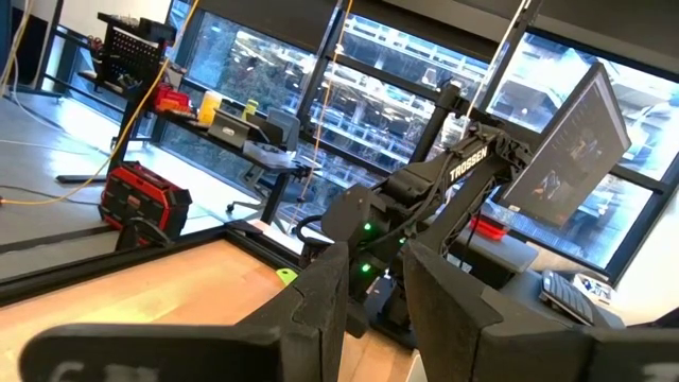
Q: Verify: the spot at 89,266 has smaller depth from the camera than the spot at 121,58. Answer yes or no.
A: Yes
Q: Verify: the spot at 332,177 has smaller depth from the camera than the spot at 52,242. Answer yes or no.
A: No
Q: Verify: the spot at 245,94 has smaller depth from the camera than the spot at 290,135. Answer yes or no.
A: No
Q: Tell me how far into the scene the spot at 151,183 sits, measured from the camera.
A: 200 centimetres
